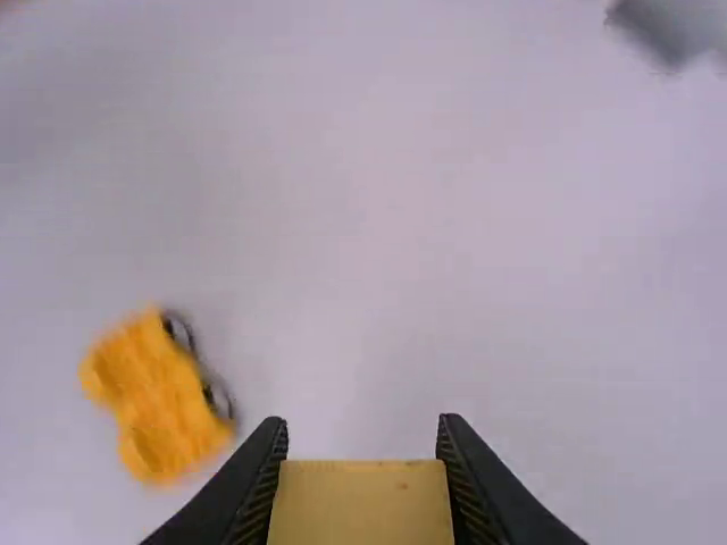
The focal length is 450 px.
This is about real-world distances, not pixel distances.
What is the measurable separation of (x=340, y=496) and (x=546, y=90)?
318 millimetres

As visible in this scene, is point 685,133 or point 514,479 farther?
point 685,133

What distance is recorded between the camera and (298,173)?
308mm

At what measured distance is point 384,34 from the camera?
0.329 meters

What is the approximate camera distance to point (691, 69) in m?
0.311

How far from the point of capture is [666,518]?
24.9cm

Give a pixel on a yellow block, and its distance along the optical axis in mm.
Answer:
(361, 504), 79 mm

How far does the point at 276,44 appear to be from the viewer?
332mm

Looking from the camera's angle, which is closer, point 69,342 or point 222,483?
point 222,483

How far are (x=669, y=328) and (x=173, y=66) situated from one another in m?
0.388

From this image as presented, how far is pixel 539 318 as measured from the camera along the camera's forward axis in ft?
0.911

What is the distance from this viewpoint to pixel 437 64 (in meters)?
0.321

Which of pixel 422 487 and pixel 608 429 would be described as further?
pixel 608 429

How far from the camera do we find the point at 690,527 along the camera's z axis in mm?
248

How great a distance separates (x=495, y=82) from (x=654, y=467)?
26.7 centimetres

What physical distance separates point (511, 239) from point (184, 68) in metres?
0.269

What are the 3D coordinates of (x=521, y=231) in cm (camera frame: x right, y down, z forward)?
(10.2, -3.1, 29.0)

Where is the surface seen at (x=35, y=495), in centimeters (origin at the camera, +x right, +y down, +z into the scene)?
(-20.3, 13.4, 27.2)
